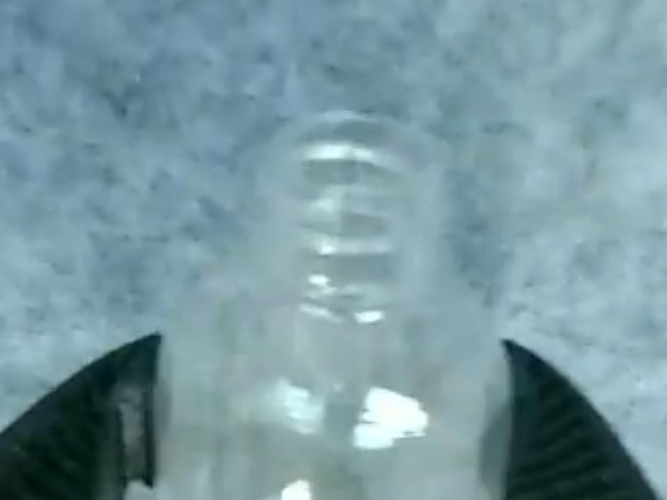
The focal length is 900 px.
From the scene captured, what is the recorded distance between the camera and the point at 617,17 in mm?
103

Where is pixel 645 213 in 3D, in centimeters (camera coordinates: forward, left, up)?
(11.6, -3.9, 0.5)

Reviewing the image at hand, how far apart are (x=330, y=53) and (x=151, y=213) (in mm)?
32

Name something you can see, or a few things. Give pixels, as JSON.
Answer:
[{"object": "uncapped clear bottle", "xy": [340, 320]}]

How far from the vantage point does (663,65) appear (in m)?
0.11

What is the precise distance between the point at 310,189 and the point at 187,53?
0.02 meters

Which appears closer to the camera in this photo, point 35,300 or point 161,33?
point 161,33

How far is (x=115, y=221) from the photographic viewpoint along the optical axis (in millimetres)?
119

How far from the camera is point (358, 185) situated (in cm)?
11.1

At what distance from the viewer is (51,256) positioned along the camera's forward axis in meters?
0.12

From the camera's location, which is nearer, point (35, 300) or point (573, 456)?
point (573, 456)

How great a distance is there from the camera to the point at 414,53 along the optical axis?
106mm

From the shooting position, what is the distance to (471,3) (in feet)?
0.34

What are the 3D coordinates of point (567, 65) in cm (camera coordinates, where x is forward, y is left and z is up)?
(10.6, -2.7, 2.1)

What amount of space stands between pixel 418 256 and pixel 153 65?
0.04 metres

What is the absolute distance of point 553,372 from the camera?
119 mm

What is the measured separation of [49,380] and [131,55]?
5.4 centimetres
